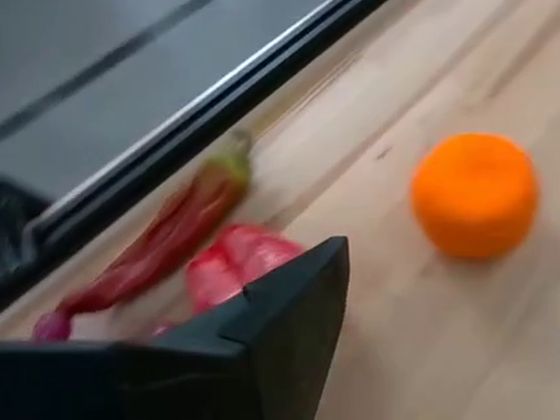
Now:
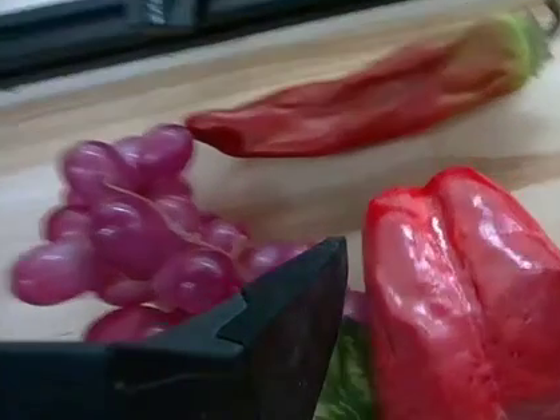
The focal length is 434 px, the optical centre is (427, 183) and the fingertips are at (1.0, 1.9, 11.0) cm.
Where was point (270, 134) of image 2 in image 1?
[115, 285]
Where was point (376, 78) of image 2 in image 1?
[158, 225]
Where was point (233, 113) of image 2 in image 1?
[86, 288]
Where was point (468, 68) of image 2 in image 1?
[208, 189]
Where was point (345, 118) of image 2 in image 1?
[152, 254]
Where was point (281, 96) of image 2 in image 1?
[113, 264]
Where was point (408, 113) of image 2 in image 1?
[187, 230]
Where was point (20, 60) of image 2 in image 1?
out of view
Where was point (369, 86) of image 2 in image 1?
[158, 230]
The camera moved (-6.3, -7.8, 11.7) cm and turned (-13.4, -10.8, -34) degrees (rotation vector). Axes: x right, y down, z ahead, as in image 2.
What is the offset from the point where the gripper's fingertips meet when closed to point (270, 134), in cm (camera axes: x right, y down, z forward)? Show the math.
In image 1: (115, 285)
Lens distortion: small
With the camera's turn undone = (115, 285) rotated by (13.4, 10.8, 34) degrees = (242, 31)
Disparity in y = 31 − 134 = -103 px
Pixels from centre = 31 − 183 = -152 px
Depth = (focal length × move down − pixels from centre × move ahead) / disparity = (434 × (-7.8) − (-152) × 11.7) / (-103) = (-3385.2 − (-1778.4)) / (-103) = -1606.8 / (-103) = 15.6 cm
Right of the camera = (x − centre x) × depth / focal length = (270 − 427) × 15.6 / 434 = -5.6 cm
Down from the camera = (y − centre y) × depth / focal length = (134 − 183) × 15.6 / 434 = -1.8 cm
Offset = (right, down, depth) − fingertips = (-5.6, -1.8, 15.6) − (1.0, 1.9, 11.0) = (-6.6, -3.7, 4.6) cm
Between the fingers? no
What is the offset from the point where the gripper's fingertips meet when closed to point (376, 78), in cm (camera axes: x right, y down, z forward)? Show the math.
In image 1: (158, 225)
Lens distortion: small
With the camera's turn undone = (158, 225) rotated by (13.4, 10.8, 34) degrees = (297, 1)
Disparity in x = 297 − 376 = -79 px
Pixels from centre = 297 − 427 = -130 px
Depth = (focal length × move right − pixels from centre × move ahead) / disparity = (434 × (-6.3) − (-130) × 11.7) / (-79) = (-2734.2 − (-1521)) / (-79) = -1213.2 / (-79) = 15.4 cm
Right of the camera = (x − centre x) × depth / focal length = (376 − 427) × 15.4 / 434 = -1.8 cm
Down from the camera = (y − centre y) × depth / focal length = (78 − 183) × 15.4 / 434 = -3.7 cm
Offset = (right, down, depth) − fingertips = (-1.8, -3.7, 15.4) − (1.0, 1.9, 11.0) = (-2.8, -5.6, 4.4) cm
Between the fingers? no
